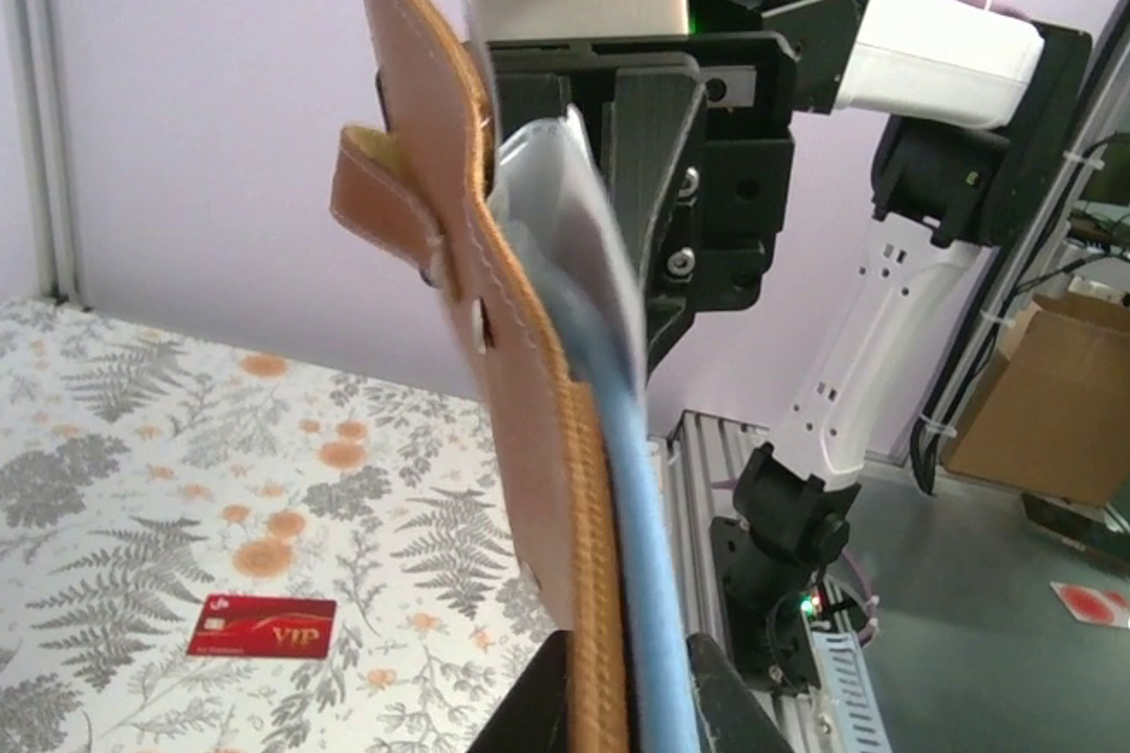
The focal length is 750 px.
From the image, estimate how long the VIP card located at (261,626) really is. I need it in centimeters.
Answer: 8.7
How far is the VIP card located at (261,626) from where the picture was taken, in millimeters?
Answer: 504
